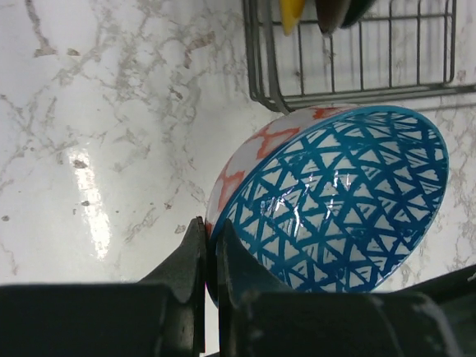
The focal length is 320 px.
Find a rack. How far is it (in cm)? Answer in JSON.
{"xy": [398, 56], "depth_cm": 32.1}
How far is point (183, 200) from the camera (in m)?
0.296
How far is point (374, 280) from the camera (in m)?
0.173
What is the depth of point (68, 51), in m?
0.255
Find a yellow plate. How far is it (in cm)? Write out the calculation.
Position in the image: (290, 19)
Edge pixels: (281, 11), (302, 11)
Size in the image = 302 - 281 = 21 px
Actual size ≈ 1.3 cm
Distance from the camera = focal length · actual size / size in the image = 320 · 1.3 / 21 = 19.8 cm
